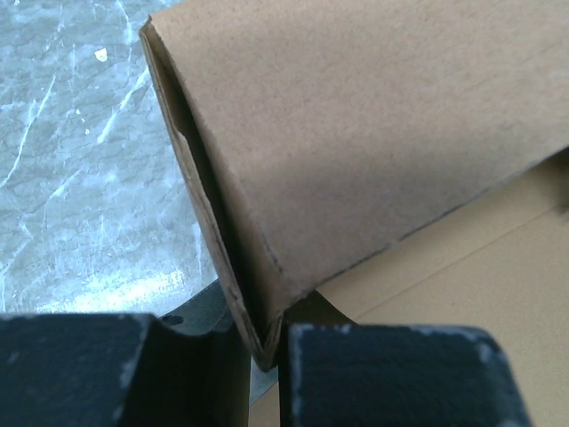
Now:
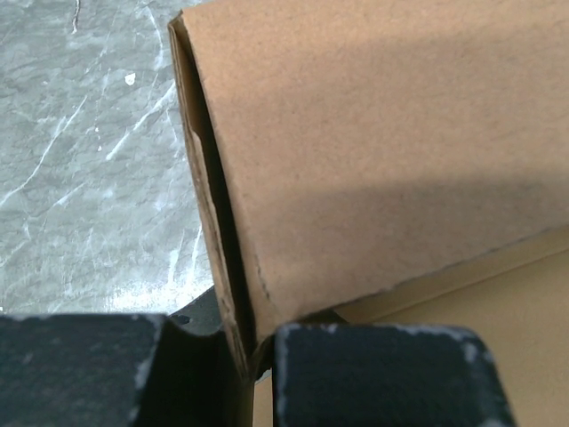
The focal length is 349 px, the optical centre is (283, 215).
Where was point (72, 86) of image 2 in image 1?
[33, 66]
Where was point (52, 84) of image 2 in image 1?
[7, 65]
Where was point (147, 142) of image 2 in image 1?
[139, 120]
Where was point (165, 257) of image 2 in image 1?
[188, 231]
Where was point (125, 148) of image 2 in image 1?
[116, 128]
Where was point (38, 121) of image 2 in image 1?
[2, 108]
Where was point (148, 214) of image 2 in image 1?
[159, 193]
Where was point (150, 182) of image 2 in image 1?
[153, 161]
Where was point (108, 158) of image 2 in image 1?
[99, 141]
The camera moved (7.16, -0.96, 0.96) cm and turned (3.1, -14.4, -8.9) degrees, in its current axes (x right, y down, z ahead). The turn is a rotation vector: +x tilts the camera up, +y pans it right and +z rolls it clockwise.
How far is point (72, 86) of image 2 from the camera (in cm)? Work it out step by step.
In image 1: (33, 66)
Lens distortion: small
With the camera's turn undone = (33, 66) rotated by (-3.1, 14.4, 8.9) degrees = (171, 79)
Parallax in x = 171 - 72 = 99 px
Pixels from centre = 171 - 283 = -112 px
Depth = (focal length × move right - pixels from centre × move ahead) / parallax = (349 × 7.16 - (-112) × 0.96) / 99 = (2498.84 - (-107.52)) / 99 = 2606.36 / 99 = 26.3 cm
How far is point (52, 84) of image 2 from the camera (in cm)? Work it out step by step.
In image 1: (7, 65)
Lens distortion: small
With the camera's turn undone = (7, 65) rotated by (-3.1, 14.4, 8.9) degrees = (152, 77)
Parallax in x = 152 - 52 = 100 px
Pixels from centre = 152 - 283 = -131 px
Depth = (focal length × move right - pixels from centre × move ahead) / parallax = (349 × 7.16 - (-131) × 0.96) / 100 = (2498.84 - (-125.76)) / 100 = 2624.6 / 100 = 26.2 cm
